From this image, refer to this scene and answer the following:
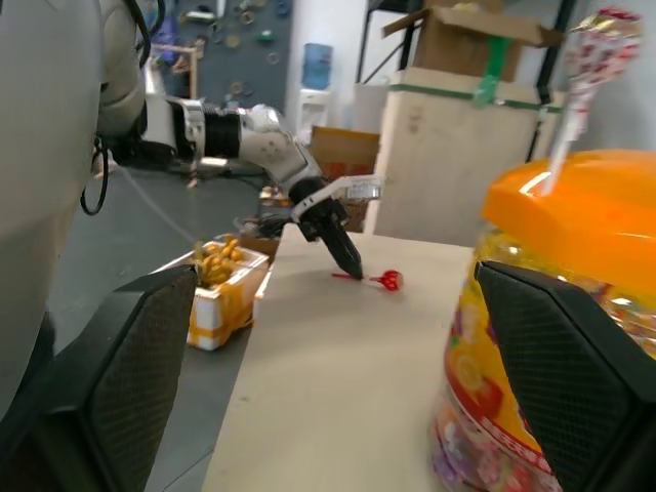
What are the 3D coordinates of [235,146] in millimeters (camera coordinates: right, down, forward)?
(-98, -112, 452)

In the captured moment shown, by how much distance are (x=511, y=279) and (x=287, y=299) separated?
1.244ft

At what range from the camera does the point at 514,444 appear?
20.0 cm

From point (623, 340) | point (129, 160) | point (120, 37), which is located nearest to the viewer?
point (623, 340)

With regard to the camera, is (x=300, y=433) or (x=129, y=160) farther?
(x=129, y=160)

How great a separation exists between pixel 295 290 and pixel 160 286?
1.299ft

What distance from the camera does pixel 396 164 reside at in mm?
1074

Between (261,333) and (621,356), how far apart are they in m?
0.351

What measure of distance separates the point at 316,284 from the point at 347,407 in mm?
198

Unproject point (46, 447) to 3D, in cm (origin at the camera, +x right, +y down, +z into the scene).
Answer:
(-3.8, 2.8, 5.5)

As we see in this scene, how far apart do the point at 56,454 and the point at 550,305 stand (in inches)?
3.27

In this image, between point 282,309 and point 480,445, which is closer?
point 480,445

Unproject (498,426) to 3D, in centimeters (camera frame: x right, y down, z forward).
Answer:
(9.0, 9.2, 20.4)

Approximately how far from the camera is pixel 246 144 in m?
0.455

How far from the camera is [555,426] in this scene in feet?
0.237

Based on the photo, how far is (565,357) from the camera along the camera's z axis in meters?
0.069

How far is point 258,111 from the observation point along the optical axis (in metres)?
0.474

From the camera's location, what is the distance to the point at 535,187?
183 mm

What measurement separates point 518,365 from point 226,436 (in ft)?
0.789

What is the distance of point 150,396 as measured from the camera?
0.239 ft

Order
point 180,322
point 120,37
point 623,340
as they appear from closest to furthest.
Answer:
1. point 623,340
2. point 180,322
3. point 120,37

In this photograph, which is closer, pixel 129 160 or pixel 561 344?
pixel 561 344

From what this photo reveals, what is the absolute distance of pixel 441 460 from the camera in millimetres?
247
